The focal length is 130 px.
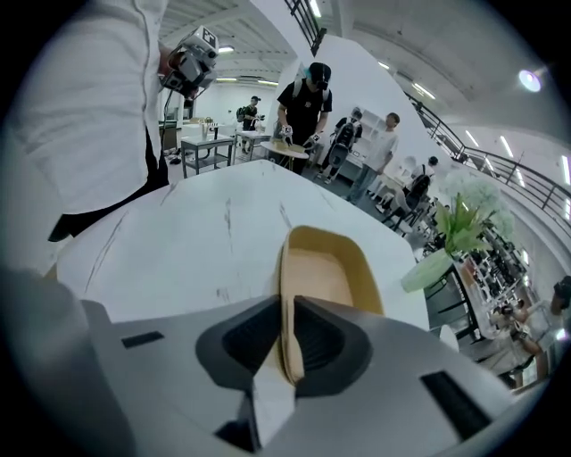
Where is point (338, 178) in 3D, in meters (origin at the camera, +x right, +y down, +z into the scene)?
(1.350, -1.281, 3.295)

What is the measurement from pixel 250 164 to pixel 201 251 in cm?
38.1

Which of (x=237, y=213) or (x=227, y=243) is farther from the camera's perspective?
(x=237, y=213)

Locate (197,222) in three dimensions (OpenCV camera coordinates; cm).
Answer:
(-15.7, -0.7, 21.1)

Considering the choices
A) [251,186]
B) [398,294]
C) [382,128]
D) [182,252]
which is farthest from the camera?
[382,128]

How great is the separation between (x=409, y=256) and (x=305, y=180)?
47.2cm

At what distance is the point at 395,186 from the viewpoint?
2.762 metres

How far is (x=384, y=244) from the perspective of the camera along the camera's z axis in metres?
0.358

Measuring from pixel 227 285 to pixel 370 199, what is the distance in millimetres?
3754

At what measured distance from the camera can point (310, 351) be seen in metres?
0.072

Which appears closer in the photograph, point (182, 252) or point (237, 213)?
point (182, 252)

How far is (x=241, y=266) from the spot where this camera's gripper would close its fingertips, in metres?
0.098

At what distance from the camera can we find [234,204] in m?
0.275

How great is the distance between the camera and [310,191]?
440 millimetres

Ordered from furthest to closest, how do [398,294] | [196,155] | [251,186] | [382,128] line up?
[382,128] → [196,155] → [251,186] → [398,294]

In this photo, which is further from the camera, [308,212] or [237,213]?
[308,212]

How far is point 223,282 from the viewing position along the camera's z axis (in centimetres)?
16.0

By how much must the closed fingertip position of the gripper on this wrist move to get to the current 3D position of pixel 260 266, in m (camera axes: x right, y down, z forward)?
(-0.032, 0.007, 0.089)

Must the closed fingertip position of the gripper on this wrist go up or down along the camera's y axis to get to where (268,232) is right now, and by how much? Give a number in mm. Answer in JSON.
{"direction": "up", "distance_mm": 42}

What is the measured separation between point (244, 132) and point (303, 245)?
9.767ft

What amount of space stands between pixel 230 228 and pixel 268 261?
0.088 meters

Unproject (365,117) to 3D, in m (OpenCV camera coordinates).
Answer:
(1.816, -2.546, 2.346)

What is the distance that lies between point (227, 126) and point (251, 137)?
2.305 meters

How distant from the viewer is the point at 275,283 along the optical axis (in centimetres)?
18.2

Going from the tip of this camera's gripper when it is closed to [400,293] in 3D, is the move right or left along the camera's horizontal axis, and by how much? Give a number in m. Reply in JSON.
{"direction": "right", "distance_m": 0.264}

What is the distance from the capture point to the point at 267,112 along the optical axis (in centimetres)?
254.6

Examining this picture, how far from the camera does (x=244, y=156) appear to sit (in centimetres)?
252.3
